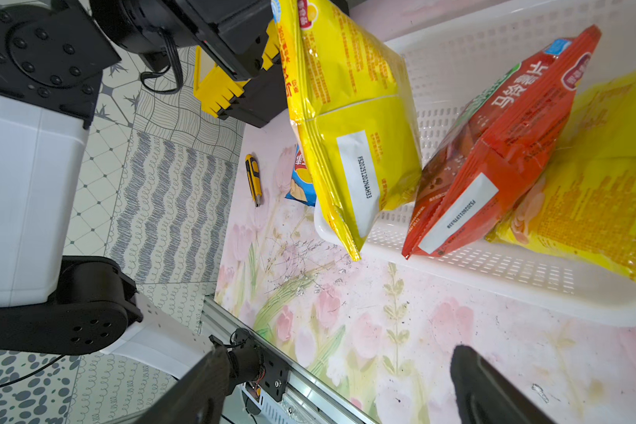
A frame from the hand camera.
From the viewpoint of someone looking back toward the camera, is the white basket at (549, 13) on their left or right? Left.
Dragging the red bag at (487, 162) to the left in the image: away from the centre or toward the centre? Toward the centre.
